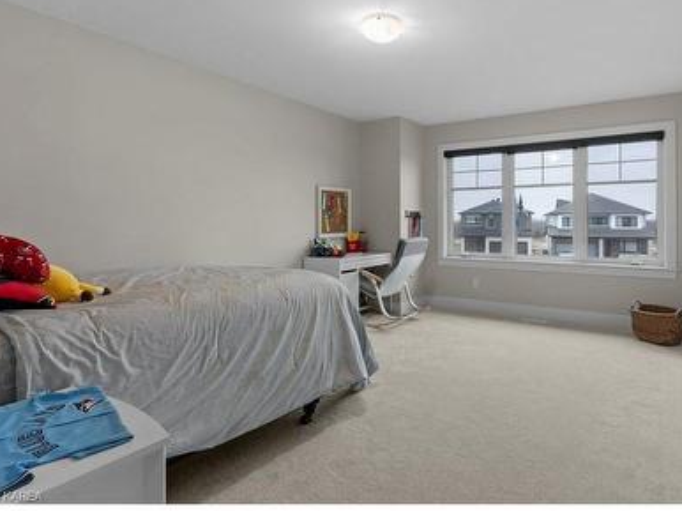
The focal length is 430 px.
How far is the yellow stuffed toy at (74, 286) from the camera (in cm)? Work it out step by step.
Edges: (49, 266), (110, 293)
True span ≈ 28.9 cm
Span in the image = √((110 − 49)² + (293 − 266)²) = 67 px
Depth = focal length × true span ÷ span in the image = 430 × 28.9 ÷ 67 = 185.5 cm
